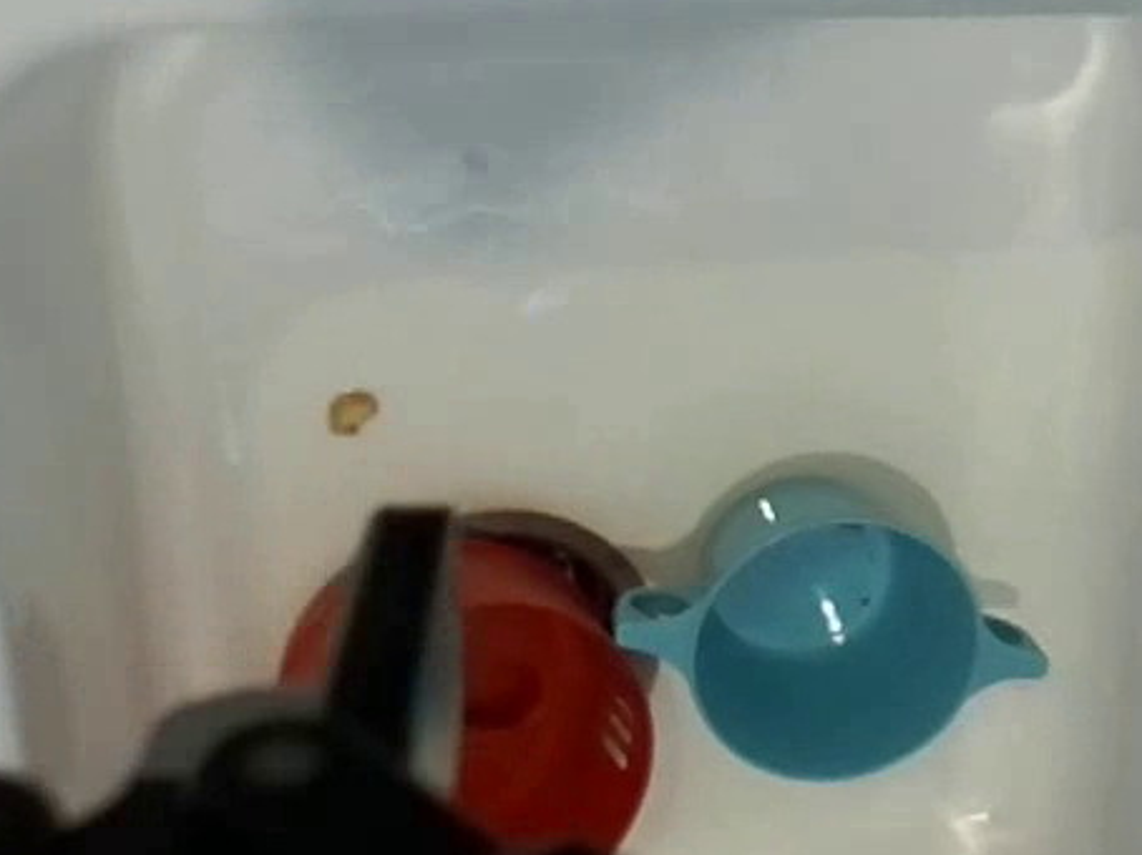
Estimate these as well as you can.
Q1. In image terms, which way, right or left, should the gripper shift to go from the red cup @ x=559, y=720 over to the blue cup @ x=838, y=650?
A1. right

Q2. Which way could the red cup @ x=559, y=720 slide in the image and risk hitting the blue cup @ x=838, y=650, right or left?
A2. right

